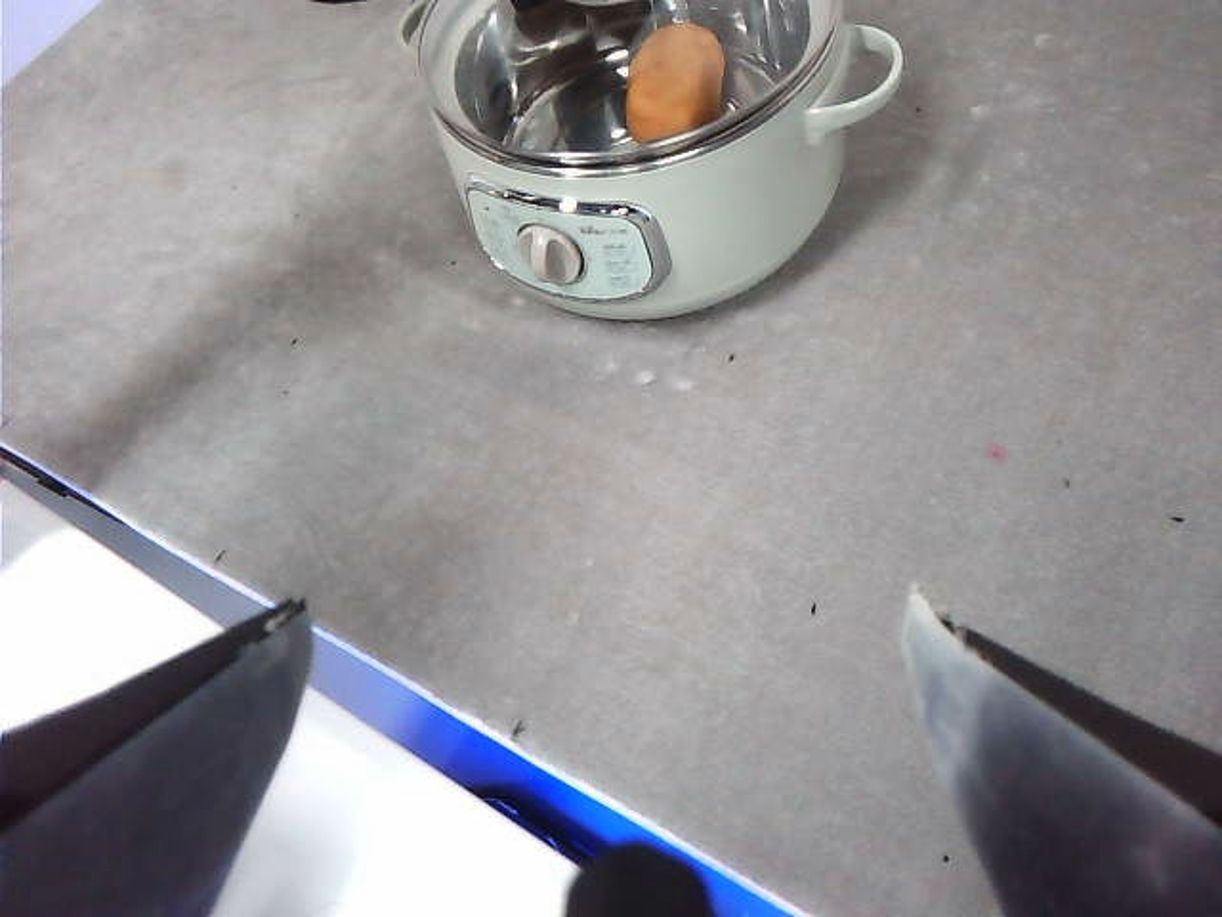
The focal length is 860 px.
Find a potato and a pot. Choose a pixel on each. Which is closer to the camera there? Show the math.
Potato: pixel (676, 81), depth: about 50.8 cm
Pot: pixel (650, 211), depth: about 44.5 cm
Depths: 44.5 < 50.8
Closer: pot
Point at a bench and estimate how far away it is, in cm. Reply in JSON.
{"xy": [764, 537], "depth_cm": 46.3}
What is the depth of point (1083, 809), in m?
0.09
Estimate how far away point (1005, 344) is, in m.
0.50
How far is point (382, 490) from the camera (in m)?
0.52
